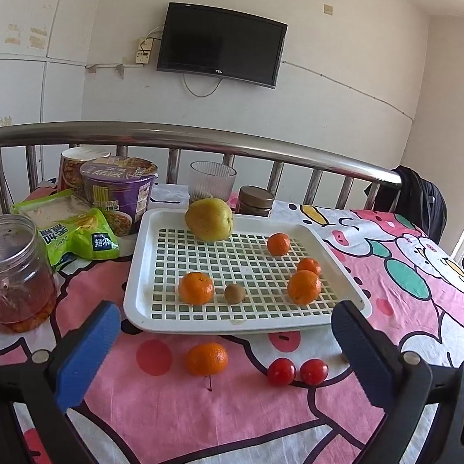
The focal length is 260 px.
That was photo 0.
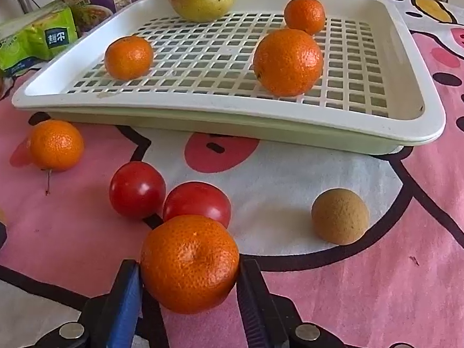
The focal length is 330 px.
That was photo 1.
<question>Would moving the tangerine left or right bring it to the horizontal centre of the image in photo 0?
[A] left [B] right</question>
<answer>A</answer>
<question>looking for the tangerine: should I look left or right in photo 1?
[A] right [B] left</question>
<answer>B</answer>
